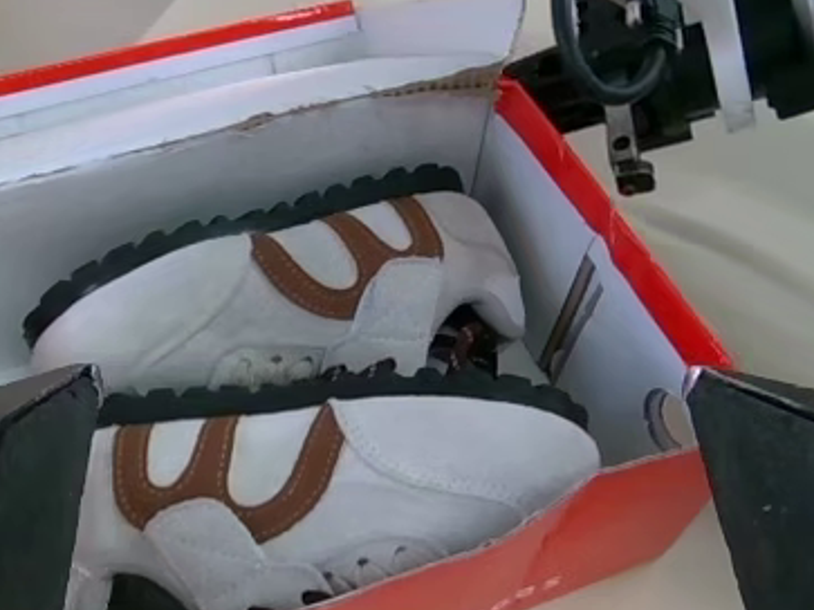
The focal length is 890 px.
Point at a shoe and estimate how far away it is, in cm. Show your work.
Location: (346, 279)
Edges: (35, 366), (502, 246)
Span in pixels = √((502 - 35)² + (366 - 246)²) = 482 px
Real span ≈ 14.1 cm
Depth = focal length · real span / span in pixels = 890 · 14.1 / 482 = 26.0 cm
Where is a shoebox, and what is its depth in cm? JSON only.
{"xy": [12, 178], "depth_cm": 24.4}
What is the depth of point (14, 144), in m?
0.257
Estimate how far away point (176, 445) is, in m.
0.218
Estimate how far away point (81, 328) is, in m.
0.239
